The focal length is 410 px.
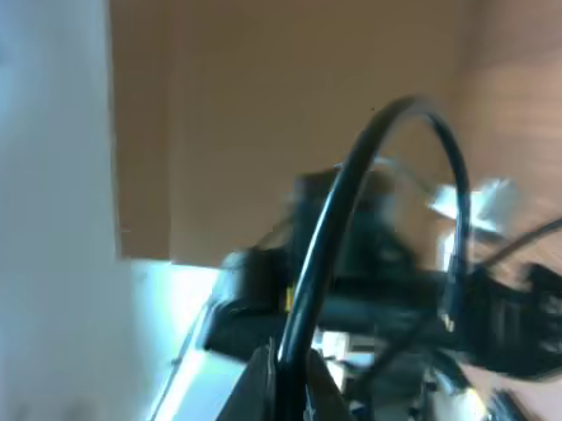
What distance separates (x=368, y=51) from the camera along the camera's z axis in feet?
2.697

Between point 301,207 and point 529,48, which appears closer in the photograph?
point 301,207

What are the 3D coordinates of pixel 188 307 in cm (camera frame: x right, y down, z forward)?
(-54.4, 57.2, 242.8)

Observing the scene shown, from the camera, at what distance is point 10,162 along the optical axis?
2339mm

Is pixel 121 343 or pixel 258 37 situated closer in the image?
pixel 258 37

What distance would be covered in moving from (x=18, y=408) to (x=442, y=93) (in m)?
3.087

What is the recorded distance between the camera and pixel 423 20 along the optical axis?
2.629ft

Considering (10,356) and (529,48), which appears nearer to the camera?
(529,48)

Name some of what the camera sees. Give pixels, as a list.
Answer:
- cable (379, 126)

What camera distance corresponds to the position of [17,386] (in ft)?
8.526

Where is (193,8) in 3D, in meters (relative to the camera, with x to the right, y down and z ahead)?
(-0.175, -0.407, 0.832)

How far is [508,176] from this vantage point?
2.072ft

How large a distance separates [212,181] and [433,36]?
0.545m

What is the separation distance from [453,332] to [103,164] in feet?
7.740

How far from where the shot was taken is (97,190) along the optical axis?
234.8cm

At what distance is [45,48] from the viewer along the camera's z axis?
2237 mm

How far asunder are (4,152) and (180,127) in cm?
196.7

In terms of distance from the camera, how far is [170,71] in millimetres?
869
